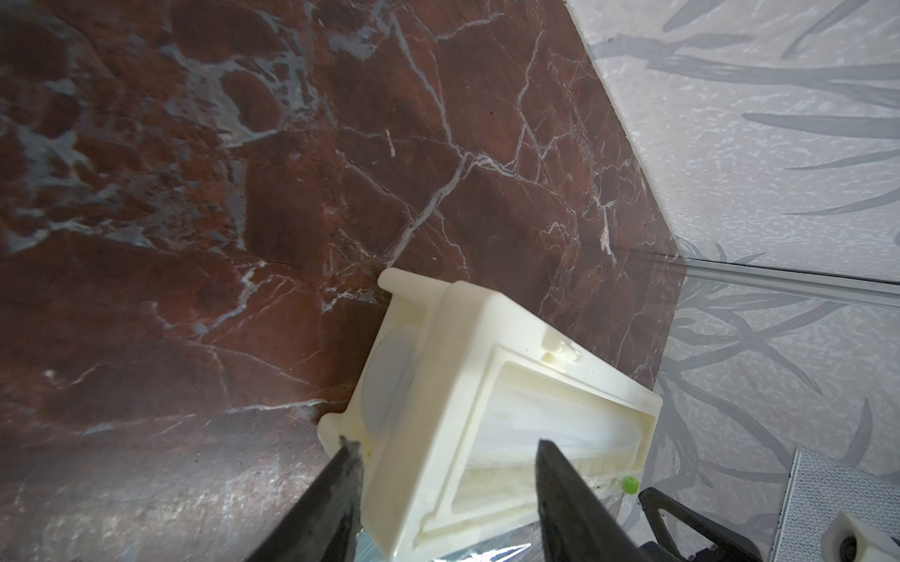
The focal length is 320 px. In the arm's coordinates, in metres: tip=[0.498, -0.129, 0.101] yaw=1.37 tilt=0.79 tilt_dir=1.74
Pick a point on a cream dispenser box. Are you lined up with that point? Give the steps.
Cream dispenser box: at (453, 369)
Spot straight below the gripper: (425, 438)
Error right in the picture ~ 0.011 m
Error up in the picture ~ 0.020 m
Picture right, in the arm's axes = (cos(yaw), sin(yaw)) = (cos(1.37), sin(1.37)) = (0.199, 0.980)
Picture up, in the arm's axes = (-sin(yaw), cos(yaw)) = (-0.980, 0.199)
Move = error right * picture right + error up * picture up = 0.011 * (0.199, 0.980) + 0.020 * (-0.980, 0.199) = (-0.017, 0.015) m
New position = tip + move = (0.498, -0.129) + (-0.017, 0.015) = (0.481, -0.114) m
Length of the move = sqrt((-0.017)**2 + 0.015**2) = 0.023 m
Lined up (within 0.02 m)? 0.023 >= 0.02, so no
